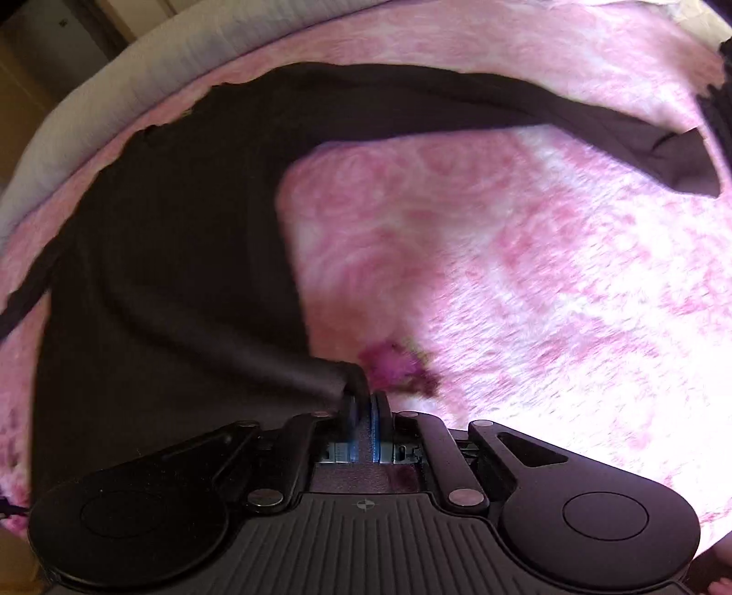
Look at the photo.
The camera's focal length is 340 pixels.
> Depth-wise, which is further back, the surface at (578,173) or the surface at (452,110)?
The farther one is the surface at (452,110).
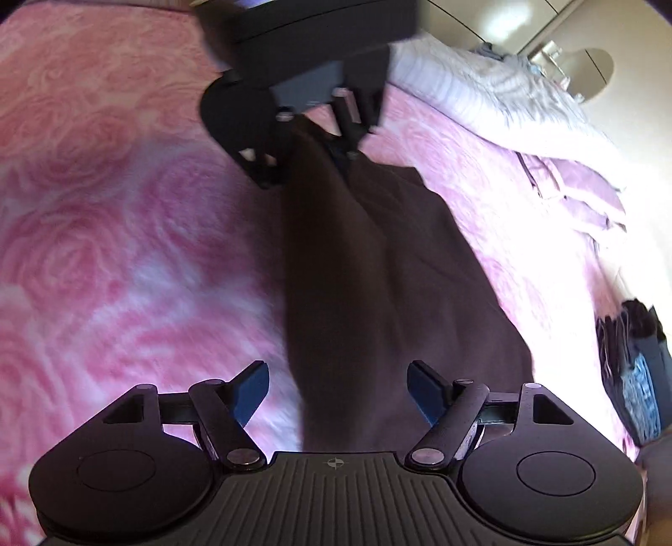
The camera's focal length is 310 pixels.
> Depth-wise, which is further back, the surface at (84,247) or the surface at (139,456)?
The farther one is the surface at (84,247).
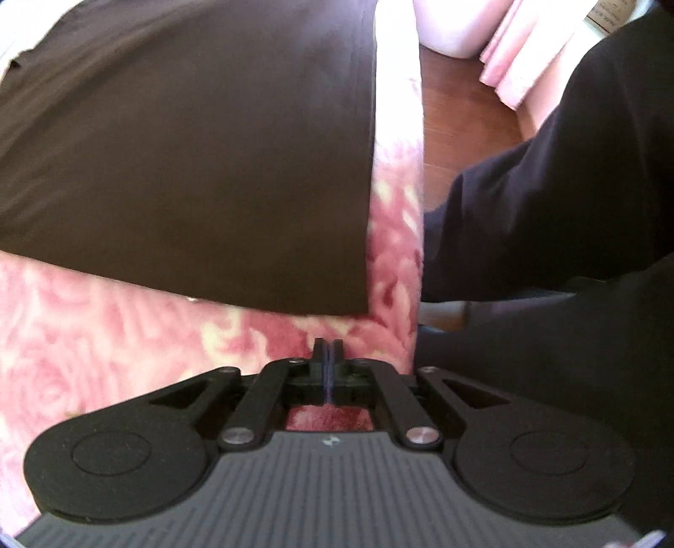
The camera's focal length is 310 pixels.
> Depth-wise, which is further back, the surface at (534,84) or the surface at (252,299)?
The farther one is the surface at (534,84).
